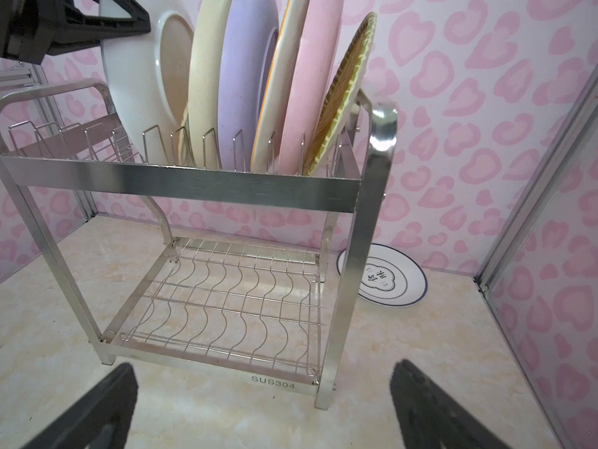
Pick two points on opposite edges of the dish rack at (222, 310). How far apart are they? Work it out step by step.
Physical size ≈ 39.8 cm
Edges: (2, 180), (367, 255)
Size in pixels = √((367 − 2)² + (255 − 180)²) = 373 px
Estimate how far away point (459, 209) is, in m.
0.590
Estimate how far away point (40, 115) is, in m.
0.731
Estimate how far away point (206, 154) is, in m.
0.254
